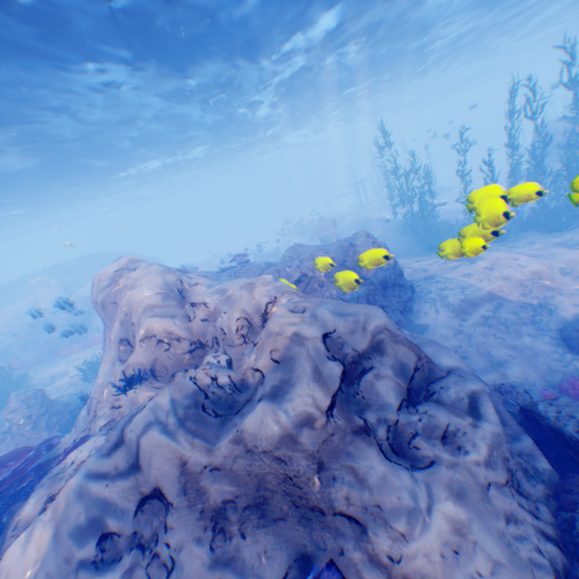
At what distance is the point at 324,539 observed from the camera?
3.95m

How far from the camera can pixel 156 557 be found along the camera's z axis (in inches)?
155

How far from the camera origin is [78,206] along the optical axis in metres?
37.8

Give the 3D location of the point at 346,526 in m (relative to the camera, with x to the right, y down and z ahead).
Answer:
(0.73, 3.07, 3.74)

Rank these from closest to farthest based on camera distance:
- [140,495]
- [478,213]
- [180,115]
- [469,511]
1. [469,511]
2. [140,495]
3. [478,213]
4. [180,115]

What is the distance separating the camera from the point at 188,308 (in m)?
7.36

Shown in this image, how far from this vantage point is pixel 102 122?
1627cm

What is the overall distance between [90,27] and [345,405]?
44.1ft

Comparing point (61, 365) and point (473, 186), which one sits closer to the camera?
point (61, 365)

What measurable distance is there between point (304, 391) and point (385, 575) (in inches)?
90.2

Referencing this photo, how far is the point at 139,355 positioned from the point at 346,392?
16.6 feet

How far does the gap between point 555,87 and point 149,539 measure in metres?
30.1

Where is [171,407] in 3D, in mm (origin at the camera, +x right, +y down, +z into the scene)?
(-1771, 1771, 4344)

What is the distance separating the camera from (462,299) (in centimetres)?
1043

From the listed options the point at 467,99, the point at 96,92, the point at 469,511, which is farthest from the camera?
the point at 467,99

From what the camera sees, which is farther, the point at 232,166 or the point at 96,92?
the point at 232,166

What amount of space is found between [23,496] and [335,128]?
50.2m

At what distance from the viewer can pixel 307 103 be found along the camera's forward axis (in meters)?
26.3

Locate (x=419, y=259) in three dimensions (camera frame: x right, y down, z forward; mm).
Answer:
(6660, -1555, 14852)

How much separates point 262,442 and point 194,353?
361 cm

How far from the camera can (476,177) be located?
3856cm

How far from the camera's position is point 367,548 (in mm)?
3605
